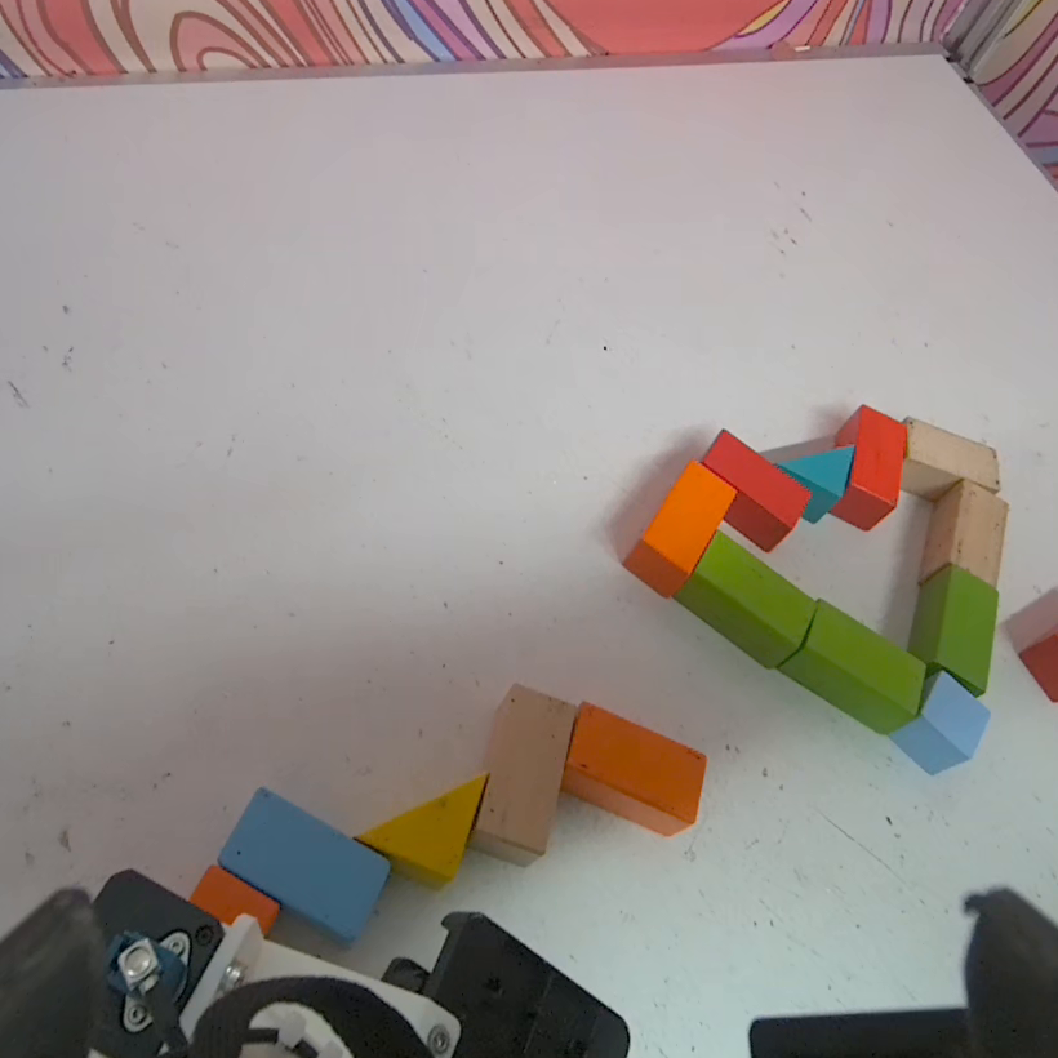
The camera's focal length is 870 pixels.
What's the real length of the blue brick seen at (323, 876), longest dimension? Reply in plain English.
Measured end to end, the blue brick seen at (323, 876) is approximately 58mm.
Depth of the blue brick seen at (323, 876) from the viewer? Reply in plain English.
The z-distance from the camera to the blue brick seen at (323, 876) is 320mm.
If I'm looking through this camera, how far away is the orange block seen at (632, 769)? Reply in plain English.
The estimated depth of the orange block seen at (632, 769) from the camera is 368mm.
